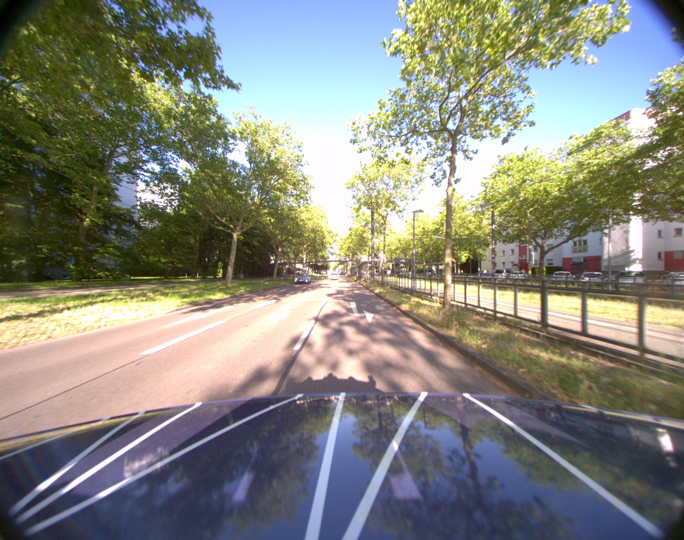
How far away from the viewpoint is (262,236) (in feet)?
151

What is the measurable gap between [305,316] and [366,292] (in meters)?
9.40

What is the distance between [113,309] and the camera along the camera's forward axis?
930cm

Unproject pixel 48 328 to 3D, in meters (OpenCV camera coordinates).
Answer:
(-8.53, 1.61, 6.94)

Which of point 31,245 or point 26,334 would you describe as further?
point 31,245

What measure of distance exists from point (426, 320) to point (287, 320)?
4594 mm

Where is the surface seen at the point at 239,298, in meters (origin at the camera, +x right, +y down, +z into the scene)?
(-6.87, 1.71, 15.91)

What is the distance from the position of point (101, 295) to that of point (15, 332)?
6.17 meters

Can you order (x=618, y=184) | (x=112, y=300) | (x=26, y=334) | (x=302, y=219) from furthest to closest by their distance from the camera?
(x=302, y=219)
(x=618, y=184)
(x=112, y=300)
(x=26, y=334)

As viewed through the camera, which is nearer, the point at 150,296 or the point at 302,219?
the point at 150,296

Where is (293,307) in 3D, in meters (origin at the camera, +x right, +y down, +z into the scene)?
(-2.39, 1.66, 11.46)

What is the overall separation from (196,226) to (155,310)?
19.3 metres

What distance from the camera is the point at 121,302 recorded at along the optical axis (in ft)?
34.4

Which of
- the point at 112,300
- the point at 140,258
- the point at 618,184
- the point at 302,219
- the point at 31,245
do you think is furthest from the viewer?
the point at 302,219

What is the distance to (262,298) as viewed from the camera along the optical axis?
15470 mm

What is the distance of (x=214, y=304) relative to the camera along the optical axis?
13.0 meters

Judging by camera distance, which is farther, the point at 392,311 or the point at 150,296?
the point at 150,296

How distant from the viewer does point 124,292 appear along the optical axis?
13.9 meters

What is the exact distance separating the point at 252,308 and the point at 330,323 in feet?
17.0

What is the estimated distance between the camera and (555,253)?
4373 cm

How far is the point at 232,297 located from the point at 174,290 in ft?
12.3

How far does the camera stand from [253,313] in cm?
1013

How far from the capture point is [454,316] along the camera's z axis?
6.93 metres
